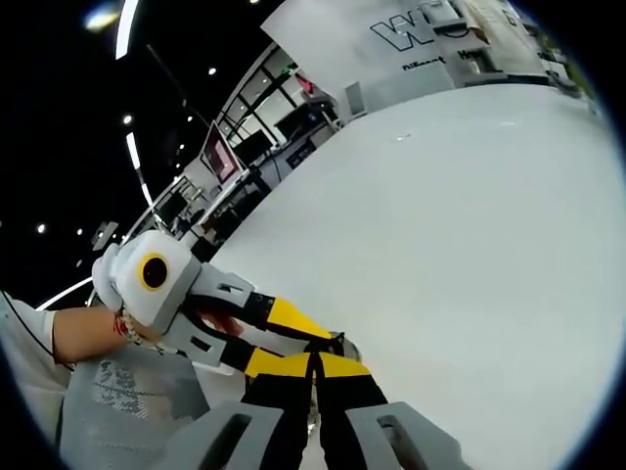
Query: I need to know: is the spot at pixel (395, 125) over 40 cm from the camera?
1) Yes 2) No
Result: 1
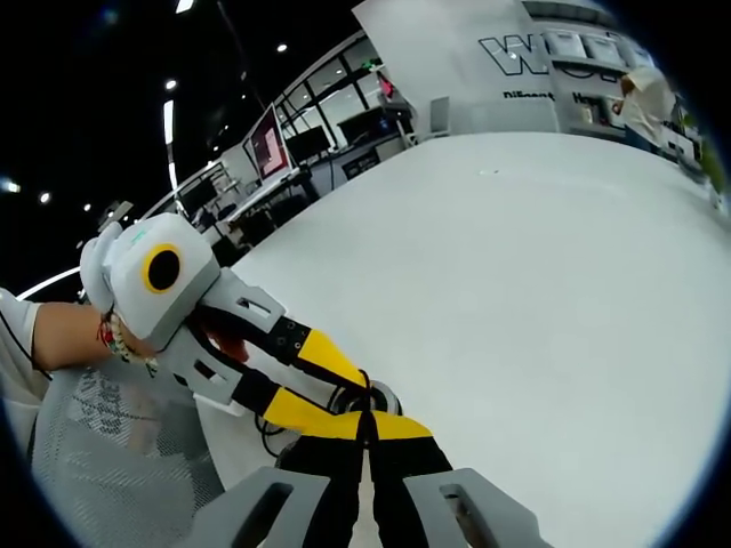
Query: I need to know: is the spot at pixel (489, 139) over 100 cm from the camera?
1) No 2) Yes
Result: 1
